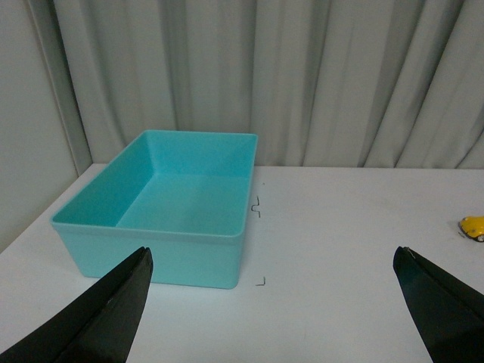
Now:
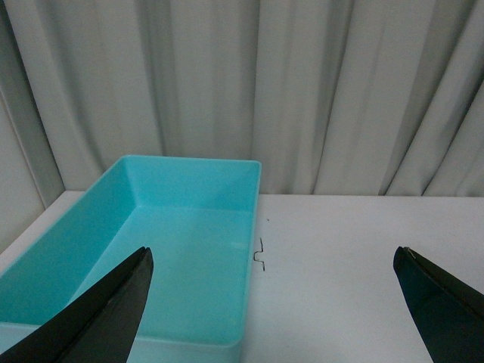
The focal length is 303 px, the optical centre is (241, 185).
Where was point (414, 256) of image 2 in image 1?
on the gripper
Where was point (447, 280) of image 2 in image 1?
on the gripper
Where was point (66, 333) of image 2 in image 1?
on the gripper
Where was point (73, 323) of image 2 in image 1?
on the gripper
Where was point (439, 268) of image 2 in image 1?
on the gripper
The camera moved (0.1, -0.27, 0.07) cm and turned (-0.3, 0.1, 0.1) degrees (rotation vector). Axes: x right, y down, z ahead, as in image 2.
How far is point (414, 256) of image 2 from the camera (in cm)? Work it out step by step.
In image 1: it moves with the camera, so can't triangulate
Estimated depth ≈ 9.2 cm
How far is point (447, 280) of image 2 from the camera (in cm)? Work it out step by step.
In image 1: it moves with the camera, so can't triangulate
Estimated depth ≈ 8.1 cm
